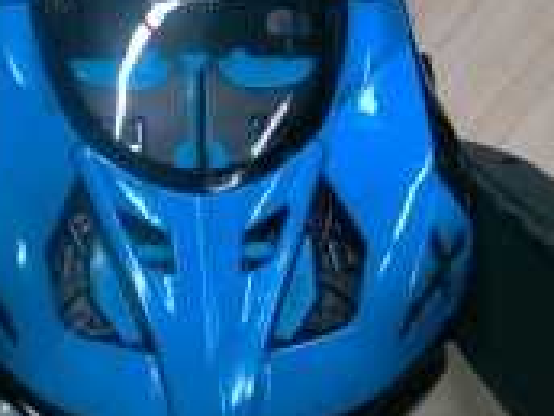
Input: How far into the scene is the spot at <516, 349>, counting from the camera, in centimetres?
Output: The camera is 8.3 cm from the spot at <516, 349>.
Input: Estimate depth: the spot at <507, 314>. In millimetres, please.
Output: 85 mm from the camera.
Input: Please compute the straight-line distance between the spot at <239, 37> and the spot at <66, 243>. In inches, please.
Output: Roughly 1.3 in.
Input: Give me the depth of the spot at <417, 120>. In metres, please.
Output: I'd say 0.088 m.
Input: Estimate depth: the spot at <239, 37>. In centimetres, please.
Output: 8.6 cm.
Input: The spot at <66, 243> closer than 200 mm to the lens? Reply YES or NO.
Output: YES.
